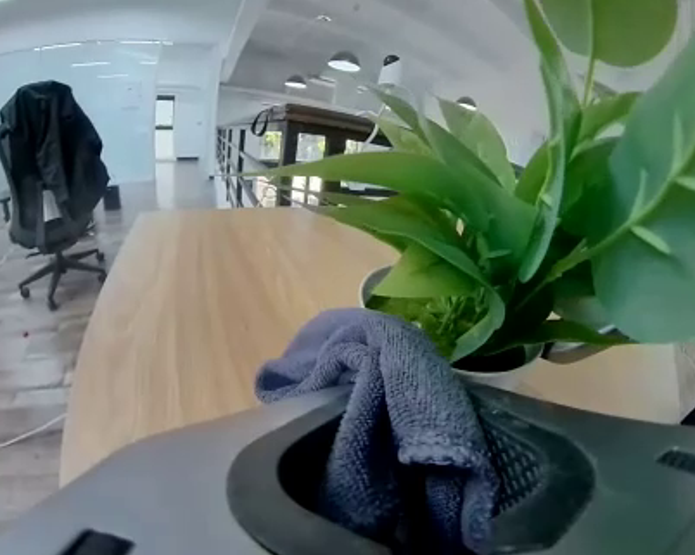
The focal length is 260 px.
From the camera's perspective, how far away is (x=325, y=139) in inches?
29.30

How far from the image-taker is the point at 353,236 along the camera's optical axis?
535 mm

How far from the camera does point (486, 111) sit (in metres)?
4.788

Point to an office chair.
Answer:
(56, 191)

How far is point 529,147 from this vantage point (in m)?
4.593

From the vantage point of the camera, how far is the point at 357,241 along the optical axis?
20.18 inches

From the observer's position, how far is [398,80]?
2.425 ft

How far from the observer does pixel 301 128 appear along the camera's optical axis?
685mm

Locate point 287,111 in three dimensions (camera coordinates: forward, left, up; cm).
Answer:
(63.9, 17.7, 44.6)

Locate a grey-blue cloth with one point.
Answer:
(396, 415)

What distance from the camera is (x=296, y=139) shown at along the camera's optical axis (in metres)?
0.695
